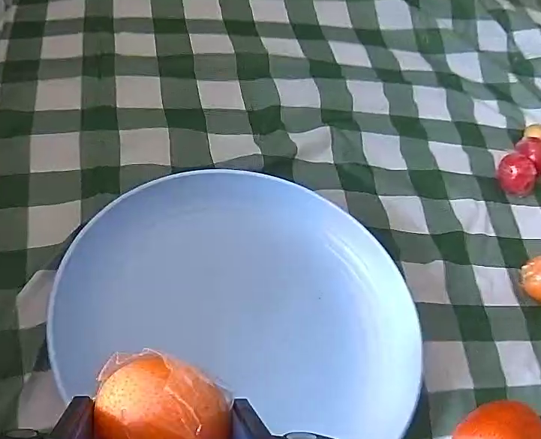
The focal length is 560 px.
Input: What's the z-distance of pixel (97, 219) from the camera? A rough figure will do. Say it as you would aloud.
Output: Twenty-nine centimetres.
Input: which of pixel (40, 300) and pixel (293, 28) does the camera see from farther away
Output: Pixel (293, 28).
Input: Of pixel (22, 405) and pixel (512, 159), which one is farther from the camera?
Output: Pixel (512, 159).
